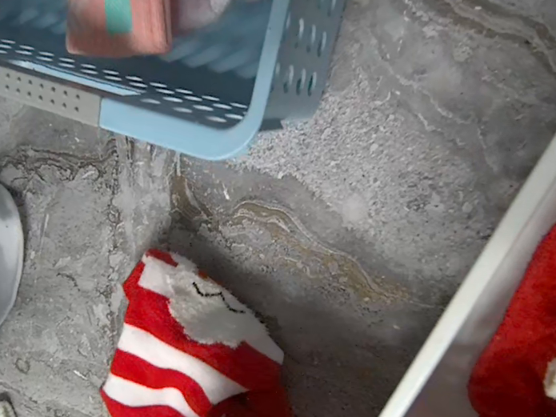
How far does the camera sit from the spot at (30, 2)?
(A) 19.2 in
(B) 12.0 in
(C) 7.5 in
B
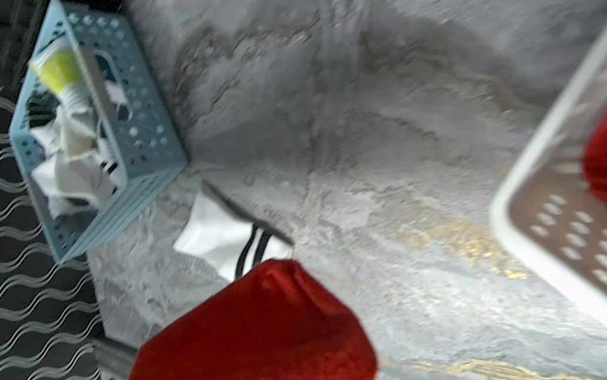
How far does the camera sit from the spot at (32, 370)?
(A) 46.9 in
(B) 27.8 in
B
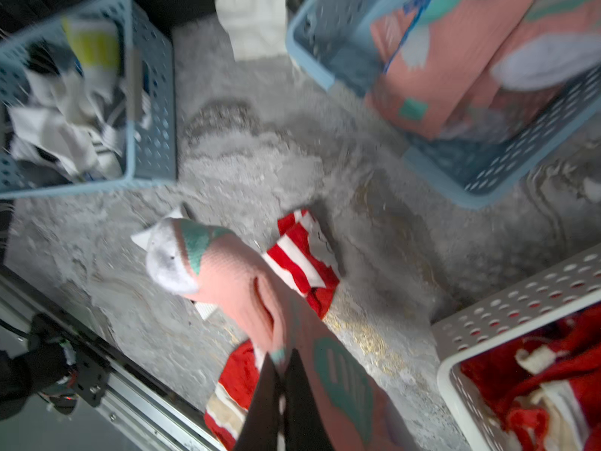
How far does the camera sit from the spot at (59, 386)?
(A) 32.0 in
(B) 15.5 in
B
